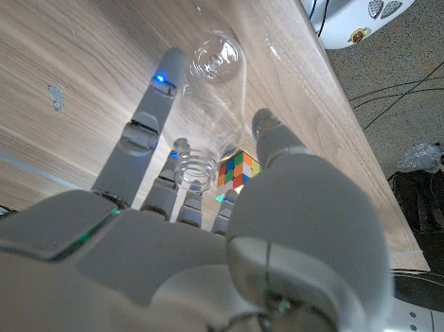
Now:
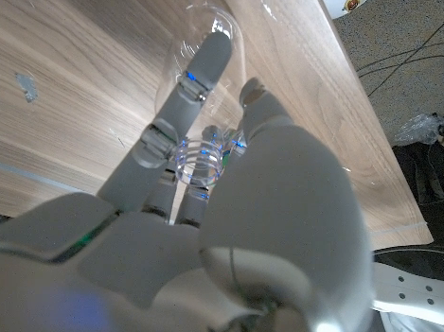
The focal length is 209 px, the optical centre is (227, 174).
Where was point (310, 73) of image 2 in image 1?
[309, 105]
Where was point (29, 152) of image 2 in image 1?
[49, 154]
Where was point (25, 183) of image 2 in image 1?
[39, 182]
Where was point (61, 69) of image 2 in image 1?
[89, 85]
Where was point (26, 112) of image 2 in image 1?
[52, 118]
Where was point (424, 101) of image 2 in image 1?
[427, 131]
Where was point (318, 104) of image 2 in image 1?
[316, 132]
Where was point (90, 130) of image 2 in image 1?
[107, 138]
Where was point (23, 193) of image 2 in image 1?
[36, 190]
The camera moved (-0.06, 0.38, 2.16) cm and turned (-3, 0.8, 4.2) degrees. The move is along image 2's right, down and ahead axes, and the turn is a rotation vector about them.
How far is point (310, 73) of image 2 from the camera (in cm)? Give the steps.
Same point in image 1: (309, 105)
Lens distortion: small, but non-square pixels can throw off triangulation
Depth by eye ≈ 21.4 cm
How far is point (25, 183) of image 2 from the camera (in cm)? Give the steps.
Same point in image 1: (39, 182)
Lens distortion: small
Without the rotation = (39, 182) rotated by (3, -0.8, -4.2) degrees = (35, 185)
Parallax in x = 35 - 25 = 10 px
Pixels from centre = 35 - 227 = -192 px
Depth = (focal length · move right - pixels from centre · move ahead) / parallax = (209 · (-0.06) - (-192) · 2.16) / 10 = (-12.54 - (-414.72)) / 10 = 402.18 / 10 = 40.2 cm
